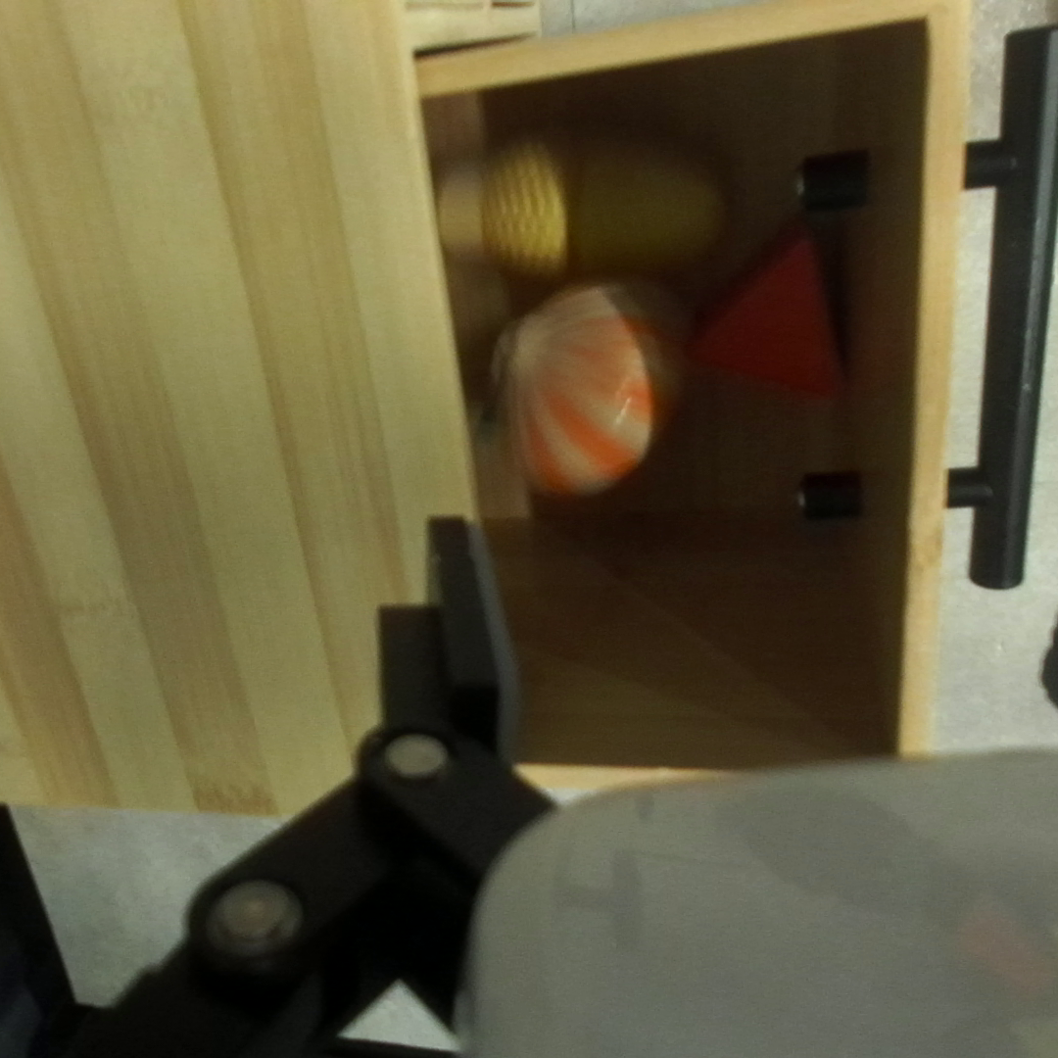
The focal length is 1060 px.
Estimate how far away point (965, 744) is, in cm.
37.3
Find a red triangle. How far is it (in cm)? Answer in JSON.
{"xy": [774, 324], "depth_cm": 29.1}
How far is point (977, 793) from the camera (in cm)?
8.0
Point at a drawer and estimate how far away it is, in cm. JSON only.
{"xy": [933, 391], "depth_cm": 19.0}
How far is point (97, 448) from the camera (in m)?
0.224
